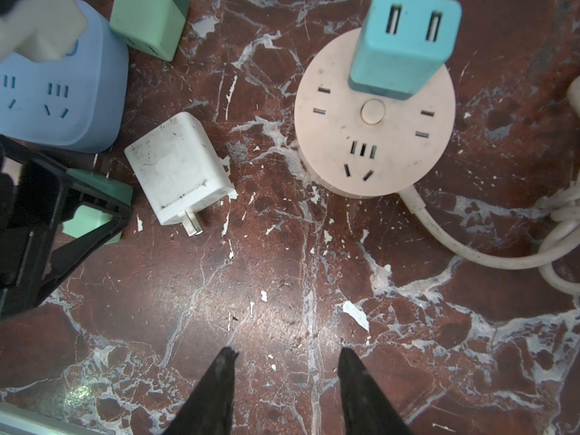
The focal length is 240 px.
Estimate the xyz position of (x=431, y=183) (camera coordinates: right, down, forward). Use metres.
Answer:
(0.106, -0.023, 0.187)

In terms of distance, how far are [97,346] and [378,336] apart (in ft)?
0.785

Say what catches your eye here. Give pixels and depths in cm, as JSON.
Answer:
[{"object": "USB plug", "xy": [403, 49], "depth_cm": 11.4}, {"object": "round socket", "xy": [336, 124], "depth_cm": 16.1}, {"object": "red-brown marble tabletop", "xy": [283, 301], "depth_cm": 19.7}]

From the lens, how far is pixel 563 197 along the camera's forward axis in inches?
6.40

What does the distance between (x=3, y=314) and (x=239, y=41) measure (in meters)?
0.209

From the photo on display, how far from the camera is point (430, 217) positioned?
0.172 metres

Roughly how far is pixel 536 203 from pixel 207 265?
9.90 inches

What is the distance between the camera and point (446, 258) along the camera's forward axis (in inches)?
7.40

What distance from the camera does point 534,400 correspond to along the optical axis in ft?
0.617

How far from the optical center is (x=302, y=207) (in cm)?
19.3

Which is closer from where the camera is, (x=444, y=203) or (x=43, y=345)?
(x=444, y=203)

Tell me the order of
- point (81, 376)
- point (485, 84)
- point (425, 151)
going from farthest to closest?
point (81, 376) > point (485, 84) > point (425, 151)

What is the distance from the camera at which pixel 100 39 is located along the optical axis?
16.8cm

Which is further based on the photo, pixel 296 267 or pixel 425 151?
pixel 296 267

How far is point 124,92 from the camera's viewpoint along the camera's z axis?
0.193 m

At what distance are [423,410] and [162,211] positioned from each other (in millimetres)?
243

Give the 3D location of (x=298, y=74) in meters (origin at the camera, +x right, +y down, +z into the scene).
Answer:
(0.006, -0.103, 0.189)

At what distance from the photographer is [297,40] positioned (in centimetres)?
18.9
